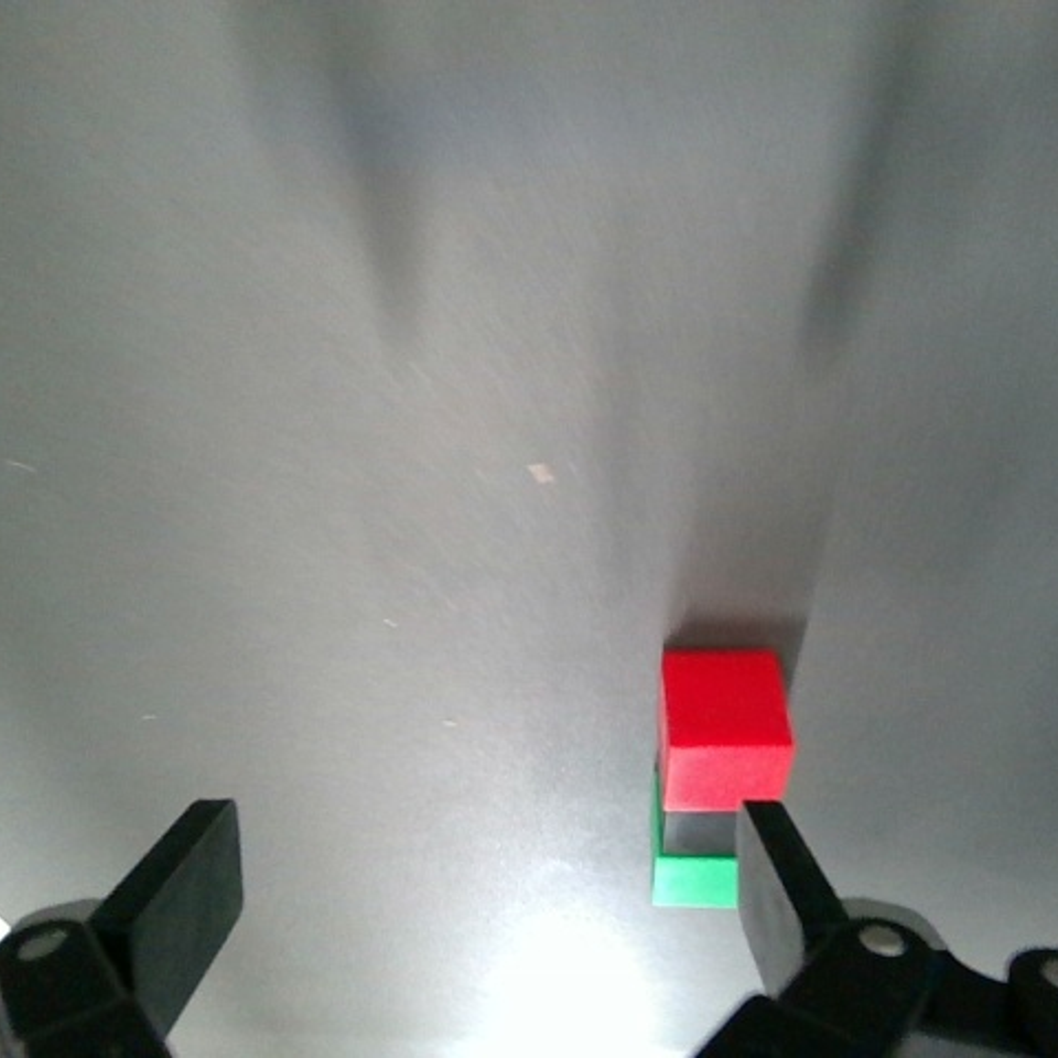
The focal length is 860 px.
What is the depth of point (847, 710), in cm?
27.5
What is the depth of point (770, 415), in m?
0.203
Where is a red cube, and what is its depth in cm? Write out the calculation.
Location: (726, 728)
Edge pixels: (727, 651), (727, 810)
Size in the image = 810 − 651 = 159 px
Real size ≈ 4.6 cm
Distance from the camera = focal length × real size ÷ size in the image = 860 × 4.6 ÷ 159 = 24.9 cm
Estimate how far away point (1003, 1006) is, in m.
0.098
